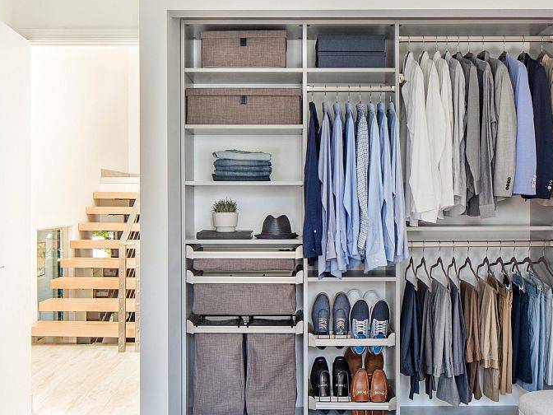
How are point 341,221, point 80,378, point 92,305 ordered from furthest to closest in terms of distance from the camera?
1. point 92,305
2. point 80,378
3. point 341,221

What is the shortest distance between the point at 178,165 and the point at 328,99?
879 millimetres

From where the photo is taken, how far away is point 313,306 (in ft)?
10.6

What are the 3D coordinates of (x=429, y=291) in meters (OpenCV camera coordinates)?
(0.76, 0.42, 2.98)

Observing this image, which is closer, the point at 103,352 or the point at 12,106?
the point at 12,106

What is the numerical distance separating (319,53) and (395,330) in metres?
1.41

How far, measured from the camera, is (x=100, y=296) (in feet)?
19.0

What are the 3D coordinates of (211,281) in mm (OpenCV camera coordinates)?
(-320, 364, 3005)

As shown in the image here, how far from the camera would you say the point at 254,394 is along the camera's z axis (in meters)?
3.04

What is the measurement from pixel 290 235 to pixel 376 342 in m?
0.68

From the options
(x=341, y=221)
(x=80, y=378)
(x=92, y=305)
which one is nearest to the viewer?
(x=341, y=221)

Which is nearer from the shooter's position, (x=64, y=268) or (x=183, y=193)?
(x=183, y=193)

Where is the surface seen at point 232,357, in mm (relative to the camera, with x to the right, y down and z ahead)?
(-218, 752, 3036)

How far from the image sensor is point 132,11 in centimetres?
339

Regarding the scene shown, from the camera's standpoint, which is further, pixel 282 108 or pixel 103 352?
pixel 103 352

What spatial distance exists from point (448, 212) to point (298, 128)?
0.90 m

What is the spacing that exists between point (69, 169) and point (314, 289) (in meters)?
3.87

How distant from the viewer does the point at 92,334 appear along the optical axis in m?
5.17

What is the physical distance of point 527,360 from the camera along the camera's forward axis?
291 cm

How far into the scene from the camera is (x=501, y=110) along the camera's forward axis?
2.79m

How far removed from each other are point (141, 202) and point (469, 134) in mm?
1542

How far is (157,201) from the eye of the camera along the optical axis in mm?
2733

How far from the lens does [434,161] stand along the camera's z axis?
2799 millimetres
